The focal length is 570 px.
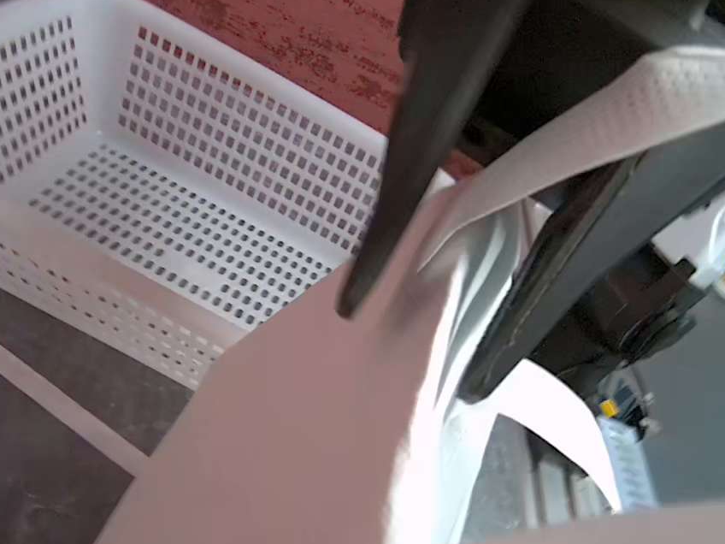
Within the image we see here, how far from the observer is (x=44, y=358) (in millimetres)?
344

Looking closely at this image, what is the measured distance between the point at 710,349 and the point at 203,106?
0.629 meters

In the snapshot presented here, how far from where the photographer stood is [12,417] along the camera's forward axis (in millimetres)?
311

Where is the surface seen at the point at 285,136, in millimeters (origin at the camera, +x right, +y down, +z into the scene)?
(-64, -99, 479)

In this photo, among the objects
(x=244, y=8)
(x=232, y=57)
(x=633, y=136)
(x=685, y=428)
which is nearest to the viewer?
(x=633, y=136)

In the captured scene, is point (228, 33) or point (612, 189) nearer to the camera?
point (612, 189)

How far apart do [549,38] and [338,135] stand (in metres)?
0.329

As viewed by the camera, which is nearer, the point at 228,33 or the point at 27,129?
the point at 27,129

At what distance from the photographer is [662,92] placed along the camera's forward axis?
124 millimetres

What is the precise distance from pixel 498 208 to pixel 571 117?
0.076 feet

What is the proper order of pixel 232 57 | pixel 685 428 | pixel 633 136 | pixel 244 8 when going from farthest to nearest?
1. pixel 244 8
2. pixel 685 428
3. pixel 232 57
4. pixel 633 136

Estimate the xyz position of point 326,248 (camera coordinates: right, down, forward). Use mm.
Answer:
(-33, -16, 501)

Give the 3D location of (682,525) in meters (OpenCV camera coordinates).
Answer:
(0.034, 0.026, 0.062)

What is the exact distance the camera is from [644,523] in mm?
63

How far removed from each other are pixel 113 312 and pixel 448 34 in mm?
266

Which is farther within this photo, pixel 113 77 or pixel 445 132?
pixel 113 77

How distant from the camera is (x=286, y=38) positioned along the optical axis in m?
0.719

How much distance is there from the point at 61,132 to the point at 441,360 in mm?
435

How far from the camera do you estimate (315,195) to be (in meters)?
0.488

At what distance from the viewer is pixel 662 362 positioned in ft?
2.135

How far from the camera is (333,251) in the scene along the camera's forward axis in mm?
500

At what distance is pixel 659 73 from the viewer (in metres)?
0.126
